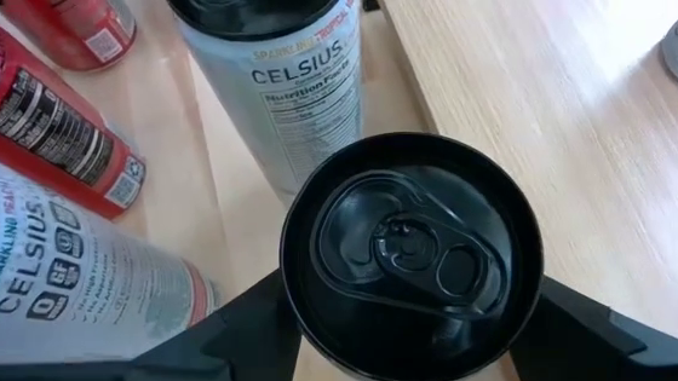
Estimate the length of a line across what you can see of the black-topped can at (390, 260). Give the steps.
Actual size: about 5.1 cm
Opposite edges: (281, 260), (541, 260)
Size in the image = 541 - 281 = 260 px
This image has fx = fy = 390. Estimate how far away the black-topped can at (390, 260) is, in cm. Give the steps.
Distance from the camera = focal length * actual size / size in the image = 390 * 5.1 / 260 = 7.6 cm
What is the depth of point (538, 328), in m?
0.085
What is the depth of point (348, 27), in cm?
11.8
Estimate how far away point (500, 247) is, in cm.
8.1
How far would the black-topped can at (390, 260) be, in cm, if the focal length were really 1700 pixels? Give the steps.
Distance from the camera = focal length * actual size / size in the image = 1700 * 5.1 / 260 = 33.3 cm
